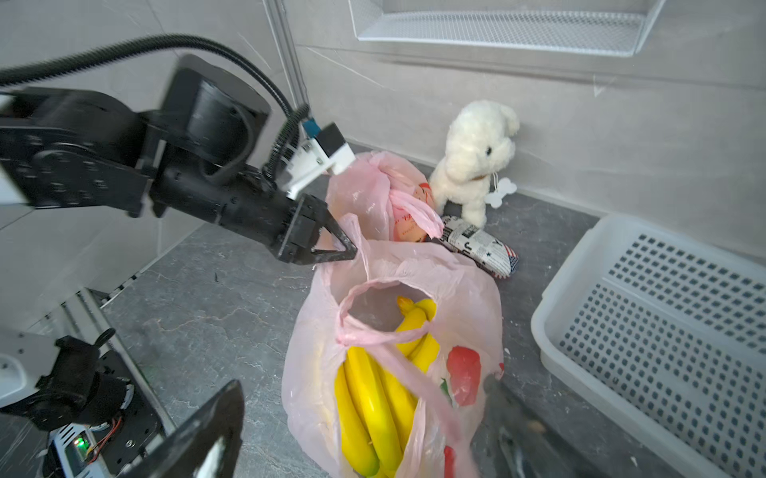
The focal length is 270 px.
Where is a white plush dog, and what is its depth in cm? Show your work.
Pixel: (480, 151)
Opposite edges: (445, 149), (499, 170)
Apparent span = √((499 - 445)² + (170 - 149)²) = 58 px
Real span ≈ 9.4 cm
Depth = focal length · real span / apparent span = 270 · 9.4 / 58 = 43.8 cm
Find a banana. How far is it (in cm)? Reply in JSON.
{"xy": [349, 442], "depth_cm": 22.2}
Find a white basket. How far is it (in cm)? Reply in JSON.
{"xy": [650, 321], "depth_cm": 39.8}
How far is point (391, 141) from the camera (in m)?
0.773
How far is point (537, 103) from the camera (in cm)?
50.6
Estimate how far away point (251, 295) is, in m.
0.527
